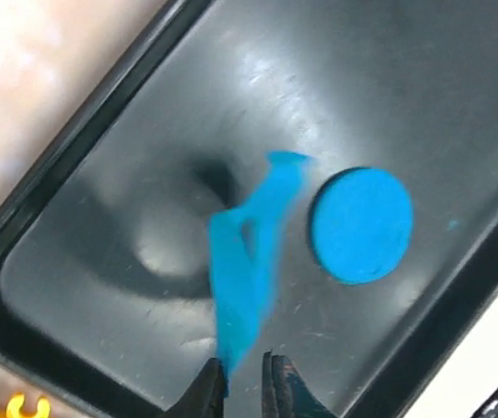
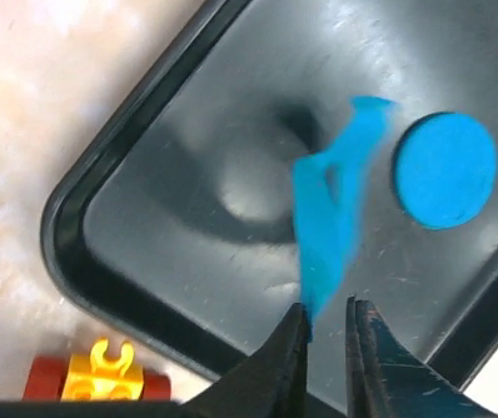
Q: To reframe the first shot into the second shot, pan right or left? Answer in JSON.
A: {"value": "left"}
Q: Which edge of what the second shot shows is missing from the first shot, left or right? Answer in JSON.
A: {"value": "left"}
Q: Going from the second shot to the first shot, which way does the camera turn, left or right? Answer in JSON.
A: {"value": "right"}
